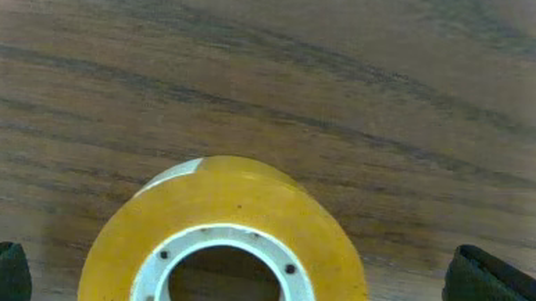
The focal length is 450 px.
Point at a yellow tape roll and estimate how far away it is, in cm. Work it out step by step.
Location: (222, 200)
Edges: (88, 258), (357, 258)
Apparent span = 357 - 88 = 269 px
Physical span ≈ 5.1 cm
Depth = focal length · physical span / apparent span = 450 · 5.1 / 269 = 8.5 cm
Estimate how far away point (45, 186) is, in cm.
10.4
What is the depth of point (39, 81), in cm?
10.4
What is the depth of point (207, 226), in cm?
8.4
